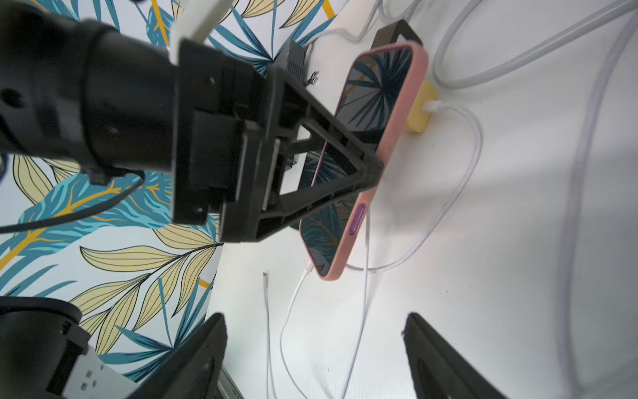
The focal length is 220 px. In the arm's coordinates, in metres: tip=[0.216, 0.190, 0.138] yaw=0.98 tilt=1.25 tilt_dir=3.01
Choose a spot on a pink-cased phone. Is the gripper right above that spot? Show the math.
Pink-cased phone: pixel (417, 69)
Going straight down, the gripper lands at: (456, 334)
Gap right in the picture ≈ 0.065 m (as if seen from straight overhead; perspective puts the point's pixel left of the landing spot)
Gap up in the picture ≈ 0.108 m
Picture right, in the arm's axes = (cos(yaw), sin(yaw)) = (cos(0.98), sin(0.98)) = (0.557, 0.830)
Picture up, in the arm's axes = (-sin(yaw), cos(yaw)) = (-0.830, 0.557)
Move = gap right · picture right + gap up · picture up = 0.065 · (0.557, 0.830) + 0.108 · (-0.830, 0.557) = (-0.053, 0.114) m
Target = tip + move = (0.216, 0.190) + (-0.053, 0.114) = (0.163, 0.304) m
Length of the move = √((-0.053)² + 0.114²) = 0.126 m
Lined up (within 0.02 m)? 0.126 ≥ 0.02, so no
